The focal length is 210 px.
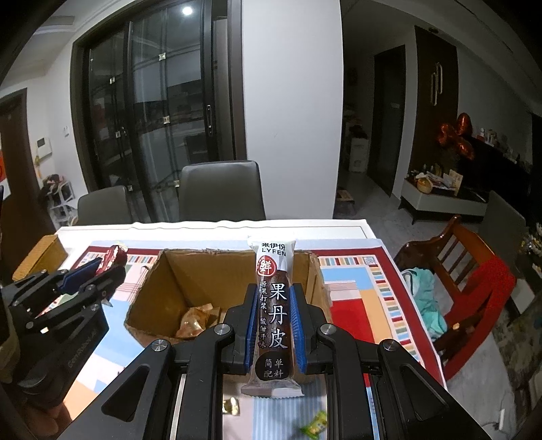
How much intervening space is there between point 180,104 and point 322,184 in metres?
1.15

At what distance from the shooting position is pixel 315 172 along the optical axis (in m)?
1.32

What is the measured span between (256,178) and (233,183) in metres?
0.10

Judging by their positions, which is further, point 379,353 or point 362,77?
point 362,77

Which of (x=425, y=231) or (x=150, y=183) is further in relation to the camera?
(x=425, y=231)

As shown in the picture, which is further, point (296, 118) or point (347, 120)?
point (347, 120)

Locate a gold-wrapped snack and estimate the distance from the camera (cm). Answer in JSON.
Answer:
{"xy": [198, 320], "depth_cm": 30.8}

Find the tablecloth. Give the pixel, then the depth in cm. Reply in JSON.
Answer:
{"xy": [349, 314], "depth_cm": 36.2}

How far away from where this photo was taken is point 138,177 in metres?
1.42

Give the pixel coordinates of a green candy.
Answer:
[315,423]

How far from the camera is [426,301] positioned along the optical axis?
523 millimetres

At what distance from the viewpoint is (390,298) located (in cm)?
38.0

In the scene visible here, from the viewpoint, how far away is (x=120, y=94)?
103.3 centimetres

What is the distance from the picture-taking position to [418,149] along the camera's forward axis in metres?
1.81

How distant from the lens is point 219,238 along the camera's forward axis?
1.913ft

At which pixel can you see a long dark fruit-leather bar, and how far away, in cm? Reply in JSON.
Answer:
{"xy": [273, 314], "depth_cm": 10.0}

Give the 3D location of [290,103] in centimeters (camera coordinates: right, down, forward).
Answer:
(10.0, -77.2, 106.8)

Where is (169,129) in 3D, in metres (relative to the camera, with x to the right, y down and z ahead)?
(-0.758, -0.753, 1.244)

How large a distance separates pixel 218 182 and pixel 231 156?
0.58 meters

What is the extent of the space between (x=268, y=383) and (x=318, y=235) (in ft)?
1.72

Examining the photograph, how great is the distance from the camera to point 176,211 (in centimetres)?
167.6
